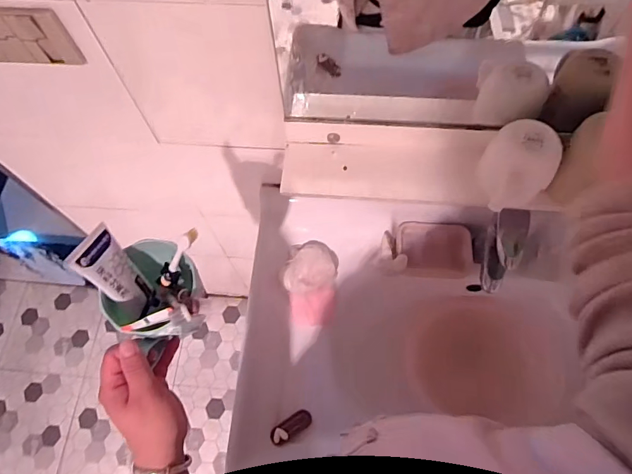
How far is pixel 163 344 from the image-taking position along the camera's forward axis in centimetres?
45.8

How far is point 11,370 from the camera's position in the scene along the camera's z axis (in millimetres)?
1452

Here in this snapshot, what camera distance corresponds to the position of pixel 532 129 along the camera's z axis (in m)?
0.523

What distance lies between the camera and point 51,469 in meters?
1.326

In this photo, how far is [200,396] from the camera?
1404 millimetres

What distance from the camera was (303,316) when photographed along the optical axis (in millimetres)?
748

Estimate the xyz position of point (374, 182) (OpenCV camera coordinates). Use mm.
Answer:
(84, -78, 615)

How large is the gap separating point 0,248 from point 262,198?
1.324m

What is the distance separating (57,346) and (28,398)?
178mm

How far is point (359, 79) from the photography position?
1.010 metres

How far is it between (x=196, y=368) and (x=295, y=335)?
0.833 metres

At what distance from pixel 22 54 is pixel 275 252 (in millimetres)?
452

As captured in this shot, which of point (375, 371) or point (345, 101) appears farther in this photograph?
point (375, 371)

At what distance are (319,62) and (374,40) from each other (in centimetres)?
13.5

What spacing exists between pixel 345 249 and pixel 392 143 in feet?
0.823

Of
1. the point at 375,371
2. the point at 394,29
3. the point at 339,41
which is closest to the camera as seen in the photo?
the point at 375,371

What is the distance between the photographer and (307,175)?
0.619m

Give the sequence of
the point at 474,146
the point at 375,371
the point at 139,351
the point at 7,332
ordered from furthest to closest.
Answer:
the point at 7,332 > the point at 375,371 > the point at 474,146 > the point at 139,351

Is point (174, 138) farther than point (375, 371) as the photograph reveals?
No

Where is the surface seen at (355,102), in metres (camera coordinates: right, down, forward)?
(0.062, -0.211, 0.670)

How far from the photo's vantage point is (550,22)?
1256 mm

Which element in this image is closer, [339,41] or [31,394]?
[339,41]

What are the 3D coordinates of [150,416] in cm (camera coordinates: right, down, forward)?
(-14.6, 15.9, 38.2)
